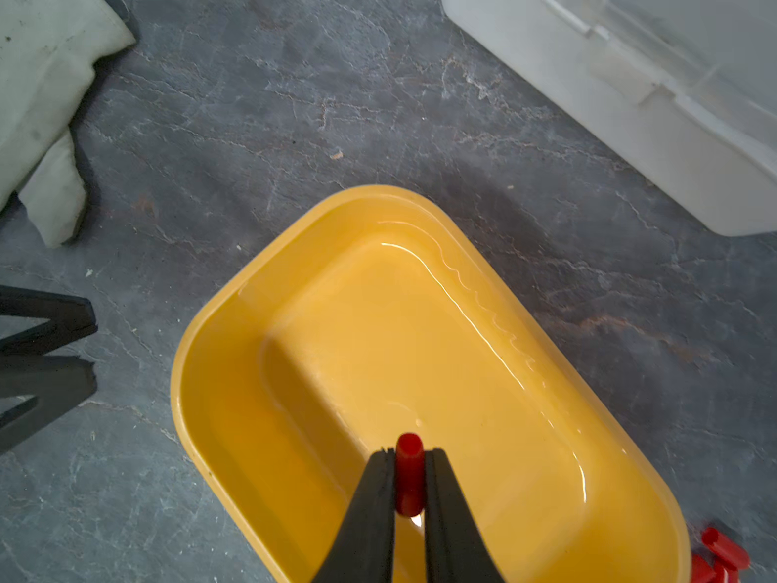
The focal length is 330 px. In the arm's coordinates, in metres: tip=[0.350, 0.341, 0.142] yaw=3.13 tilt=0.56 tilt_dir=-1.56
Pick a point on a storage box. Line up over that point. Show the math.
Storage box: at (182, 390)
Going straight down, the gripper lands at: (410, 476)
Gap right in the picture ~ -0.112 m
Gap up in the picture ~ 0.009 m
Picture right, in the arm's axes = (cos(yaw), sin(yaw)) = (cos(3.13), sin(3.13)) = (-1.000, 0.012)
Picture up, in the arm's axes = (-sin(yaw), cos(yaw)) = (-0.012, -1.000)
Move = gap right * picture right + gap up * picture up = -0.112 * (-1.000, 0.012) + 0.009 * (-0.012, -1.000) = (0.112, -0.010) m
Goal = tip + move = (0.350, 0.341) + (0.112, -0.010) = (0.462, 0.331) m
Distance to move = sqrt(0.112**2 + (-0.010)**2) = 0.112 m
Lined up before moving (within 0.02 m)? 0.112 >= 0.02, so no
